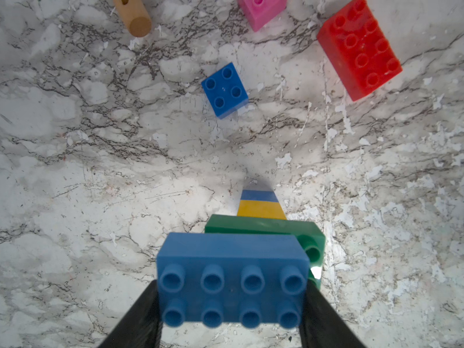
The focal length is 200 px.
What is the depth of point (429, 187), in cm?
17.6
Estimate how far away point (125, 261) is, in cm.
22.9
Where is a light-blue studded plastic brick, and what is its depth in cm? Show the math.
Pixel: (232, 278)
Edge pixels: (158, 279), (306, 282)
Apparent span = sqrt((306 - 158)**2 + (282 - 279)**2) = 148 px
Physical span ~ 5.9 cm
Distance from the camera = focal length * physical span / apparent span = 200 * 5.9 / 148 = 8.0 cm
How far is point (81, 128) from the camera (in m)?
0.212
